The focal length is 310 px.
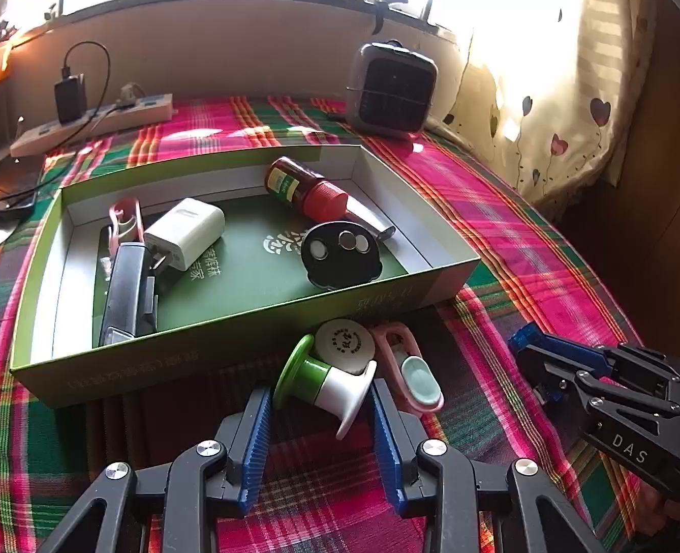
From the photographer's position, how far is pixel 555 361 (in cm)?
14.4

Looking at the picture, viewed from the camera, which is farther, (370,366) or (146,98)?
(146,98)

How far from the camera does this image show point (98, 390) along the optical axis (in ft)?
0.312

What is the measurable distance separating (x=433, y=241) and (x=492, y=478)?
0.164 metres

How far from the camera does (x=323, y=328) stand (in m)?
0.134

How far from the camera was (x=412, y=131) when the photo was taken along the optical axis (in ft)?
1.335

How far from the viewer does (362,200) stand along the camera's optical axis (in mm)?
255

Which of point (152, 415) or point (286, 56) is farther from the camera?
point (286, 56)

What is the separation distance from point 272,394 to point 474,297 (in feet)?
0.510

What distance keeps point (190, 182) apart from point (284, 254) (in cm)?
9.2

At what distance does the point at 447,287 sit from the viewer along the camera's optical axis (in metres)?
0.181

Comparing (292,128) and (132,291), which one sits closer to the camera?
(132,291)

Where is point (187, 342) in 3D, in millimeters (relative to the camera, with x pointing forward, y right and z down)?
(104, -56, 24)

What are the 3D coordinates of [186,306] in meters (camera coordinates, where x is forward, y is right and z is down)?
(0.145, -0.077, 0.014)

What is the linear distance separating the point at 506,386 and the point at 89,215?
11.78 inches

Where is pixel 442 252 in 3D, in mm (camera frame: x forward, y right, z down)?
(200, 68, -17)

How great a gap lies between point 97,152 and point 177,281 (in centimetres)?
25.4

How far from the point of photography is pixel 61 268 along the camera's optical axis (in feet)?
0.446

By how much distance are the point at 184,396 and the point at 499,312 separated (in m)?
0.200

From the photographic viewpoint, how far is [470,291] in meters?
0.206

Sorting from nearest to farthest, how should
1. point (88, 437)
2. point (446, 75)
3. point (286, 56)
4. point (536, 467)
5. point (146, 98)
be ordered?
point (536, 467), point (88, 437), point (146, 98), point (286, 56), point (446, 75)

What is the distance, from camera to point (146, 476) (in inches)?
2.29

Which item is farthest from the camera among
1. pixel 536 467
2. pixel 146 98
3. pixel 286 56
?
pixel 286 56
